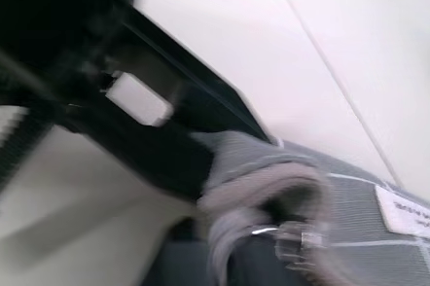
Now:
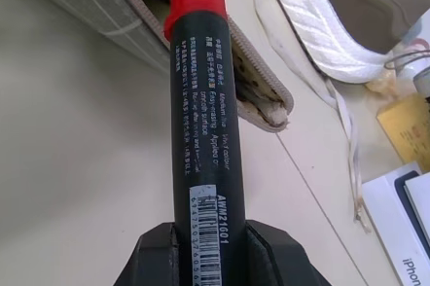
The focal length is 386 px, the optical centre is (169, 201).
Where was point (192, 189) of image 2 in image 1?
moved
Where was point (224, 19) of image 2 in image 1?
out of view
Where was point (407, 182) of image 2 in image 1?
out of view
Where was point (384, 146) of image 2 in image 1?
out of view
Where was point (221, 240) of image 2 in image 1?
moved
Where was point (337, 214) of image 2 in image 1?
out of view
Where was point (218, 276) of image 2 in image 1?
moved
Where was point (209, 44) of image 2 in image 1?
out of view
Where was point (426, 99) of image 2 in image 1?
out of view
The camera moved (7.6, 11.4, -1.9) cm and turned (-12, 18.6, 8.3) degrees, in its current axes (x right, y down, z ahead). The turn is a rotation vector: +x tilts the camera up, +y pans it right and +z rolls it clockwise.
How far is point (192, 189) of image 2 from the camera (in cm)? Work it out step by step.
In image 1: it moved, so can't triangulate
Depth ~ 8.9 cm
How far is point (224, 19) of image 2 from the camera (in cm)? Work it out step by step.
In image 1: out of view, so can't triangulate
Depth ~ 10.5 cm
